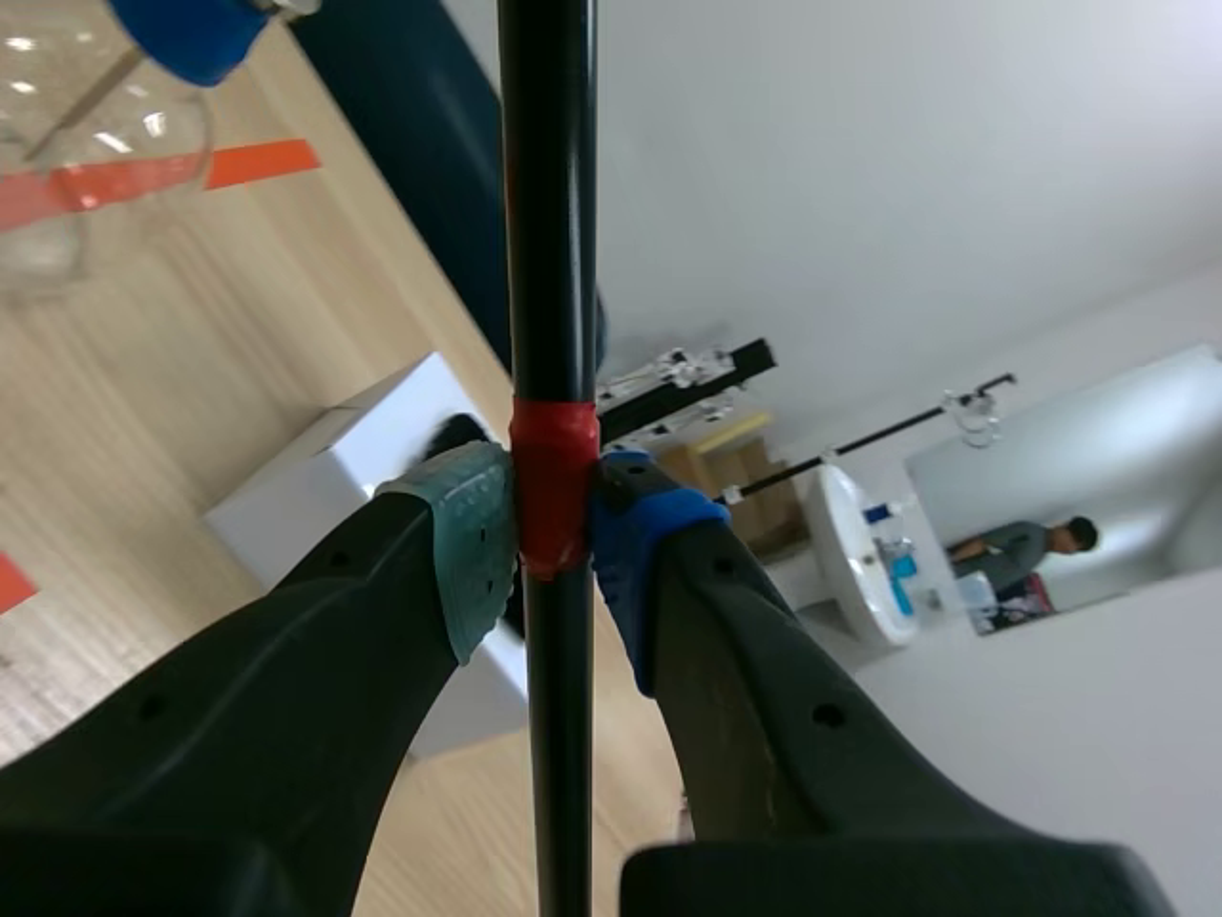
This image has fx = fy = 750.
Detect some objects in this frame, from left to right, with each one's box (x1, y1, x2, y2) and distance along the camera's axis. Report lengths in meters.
- clear glass flask: [0, 0, 212, 290], 0.237 m
- white box: [206, 353, 527, 757], 0.284 m
- cardboard box: [657, 437, 810, 560], 2.565 m
- white sink: [808, 464, 918, 646], 2.256 m
- mirror: [907, 346, 1222, 634], 2.249 m

